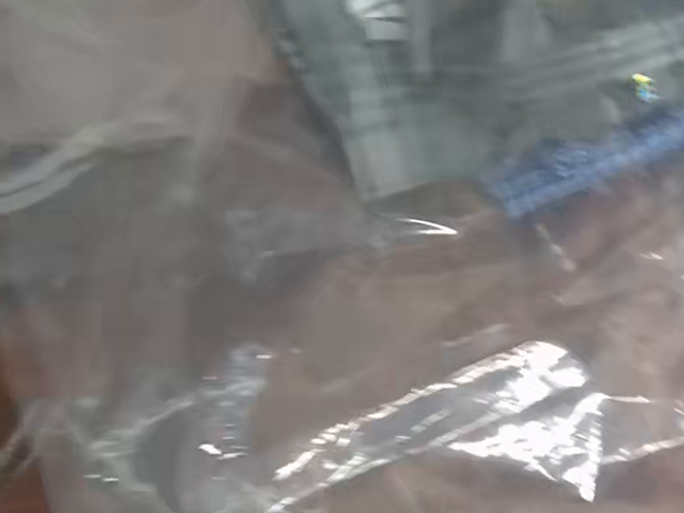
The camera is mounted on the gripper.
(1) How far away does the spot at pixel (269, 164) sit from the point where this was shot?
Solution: Approximately 32.1 centimetres.
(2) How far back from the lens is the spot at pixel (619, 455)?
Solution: About 26.0 centimetres.
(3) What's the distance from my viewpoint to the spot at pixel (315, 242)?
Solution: Its depth is about 30.7 centimetres.
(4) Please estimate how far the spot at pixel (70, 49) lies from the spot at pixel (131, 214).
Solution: It comes to 7.7 centimetres.
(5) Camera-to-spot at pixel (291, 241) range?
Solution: That's 30.8 centimetres.
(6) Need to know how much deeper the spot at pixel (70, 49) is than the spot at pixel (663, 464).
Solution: About 8.9 centimetres.
